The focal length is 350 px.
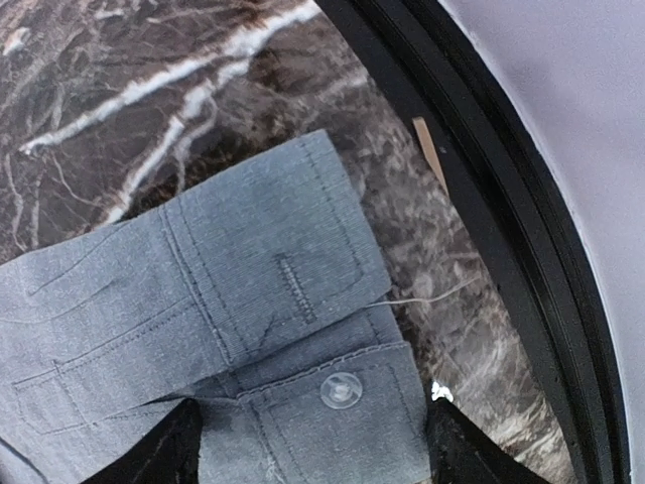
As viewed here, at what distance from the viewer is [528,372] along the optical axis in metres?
0.095

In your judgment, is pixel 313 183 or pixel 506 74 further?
pixel 506 74

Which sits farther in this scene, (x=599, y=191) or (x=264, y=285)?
(x=599, y=191)

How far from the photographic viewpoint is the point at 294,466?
3.51 inches

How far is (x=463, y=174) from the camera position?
97mm

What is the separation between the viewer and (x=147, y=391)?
0.089 metres

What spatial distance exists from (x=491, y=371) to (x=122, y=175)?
0.131 meters

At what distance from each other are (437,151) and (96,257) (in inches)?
4.25

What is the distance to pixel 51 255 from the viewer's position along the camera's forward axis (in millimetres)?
91

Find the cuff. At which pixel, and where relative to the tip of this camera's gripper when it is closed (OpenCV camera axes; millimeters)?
(273, 273), offset (-11, -44, -6)

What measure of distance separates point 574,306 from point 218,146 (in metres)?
0.140

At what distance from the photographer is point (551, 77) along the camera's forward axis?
4.13 inches

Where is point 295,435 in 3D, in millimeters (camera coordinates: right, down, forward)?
(-5, 56, 89)

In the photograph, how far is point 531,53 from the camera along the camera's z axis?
107mm

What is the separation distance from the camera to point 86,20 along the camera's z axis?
0.092 m

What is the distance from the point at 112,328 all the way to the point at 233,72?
0.278ft

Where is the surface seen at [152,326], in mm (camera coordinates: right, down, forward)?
(-45, 24, 88)
